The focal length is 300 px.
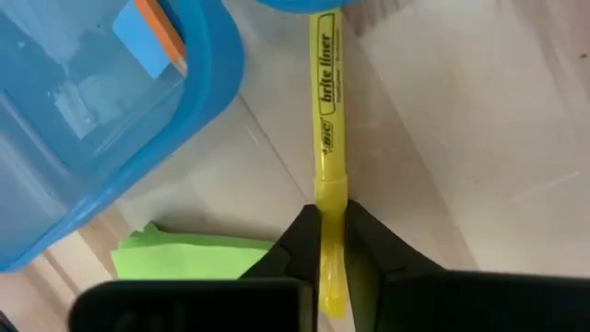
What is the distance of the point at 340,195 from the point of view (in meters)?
0.092

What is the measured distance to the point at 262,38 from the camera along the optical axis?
0.267ft

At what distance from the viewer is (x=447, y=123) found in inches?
3.17

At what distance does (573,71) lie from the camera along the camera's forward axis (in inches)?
2.78

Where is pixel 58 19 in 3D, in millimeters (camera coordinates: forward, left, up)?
(91, 73, 45)

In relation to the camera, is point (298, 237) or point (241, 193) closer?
point (298, 237)

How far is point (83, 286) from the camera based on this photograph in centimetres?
13.7

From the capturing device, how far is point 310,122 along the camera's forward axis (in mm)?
88

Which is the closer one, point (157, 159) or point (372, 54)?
point (372, 54)

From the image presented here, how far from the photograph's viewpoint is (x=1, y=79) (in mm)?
103

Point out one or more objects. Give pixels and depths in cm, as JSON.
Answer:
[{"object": "yellow highlighter", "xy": [328, 110], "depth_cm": 8.4}, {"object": "orange pencil", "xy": [164, 28], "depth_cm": 8.5}]

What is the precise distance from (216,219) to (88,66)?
0.211 ft

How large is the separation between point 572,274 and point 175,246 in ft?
0.420

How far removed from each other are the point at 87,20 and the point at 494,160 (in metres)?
0.125

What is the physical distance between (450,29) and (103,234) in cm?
14.1

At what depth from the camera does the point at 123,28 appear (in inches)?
3.44

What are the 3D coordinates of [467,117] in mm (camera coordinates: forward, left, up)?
(79, -45, 13)
